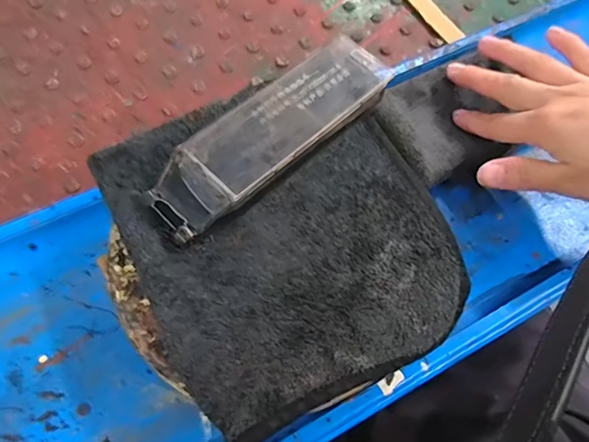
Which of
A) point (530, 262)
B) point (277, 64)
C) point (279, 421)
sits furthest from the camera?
point (277, 64)

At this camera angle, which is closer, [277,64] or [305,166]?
[305,166]

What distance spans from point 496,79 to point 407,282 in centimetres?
16.4

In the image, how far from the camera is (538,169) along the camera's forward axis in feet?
0.917

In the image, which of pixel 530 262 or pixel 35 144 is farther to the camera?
pixel 35 144

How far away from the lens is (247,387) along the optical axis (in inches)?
8.08

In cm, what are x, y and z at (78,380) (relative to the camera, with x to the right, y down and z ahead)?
(-12.2, 9.0, 27.3)

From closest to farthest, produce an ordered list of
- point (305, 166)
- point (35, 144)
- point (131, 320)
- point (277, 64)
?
point (131, 320) < point (305, 166) < point (35, 144) < point (277, 64)

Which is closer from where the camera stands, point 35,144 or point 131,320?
point 131,320

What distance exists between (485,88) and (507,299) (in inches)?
5.48

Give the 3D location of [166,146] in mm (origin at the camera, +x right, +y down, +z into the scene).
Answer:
(-70, -41, 264)

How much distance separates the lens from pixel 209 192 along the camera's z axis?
237 millimetres

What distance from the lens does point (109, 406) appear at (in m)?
0.269

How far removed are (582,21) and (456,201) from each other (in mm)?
239

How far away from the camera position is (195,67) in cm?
40.2

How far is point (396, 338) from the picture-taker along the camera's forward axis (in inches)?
8.85

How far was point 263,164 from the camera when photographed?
0.241 m

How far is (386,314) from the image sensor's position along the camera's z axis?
0.744 feet

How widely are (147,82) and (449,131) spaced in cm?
24.0

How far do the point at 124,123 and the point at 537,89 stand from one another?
0.957 ft

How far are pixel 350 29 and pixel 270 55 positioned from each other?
0.078 meters

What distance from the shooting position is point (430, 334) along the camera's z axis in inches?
9.10

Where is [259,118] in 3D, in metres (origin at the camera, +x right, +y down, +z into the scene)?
(-0.019, -0.054, 0.255)
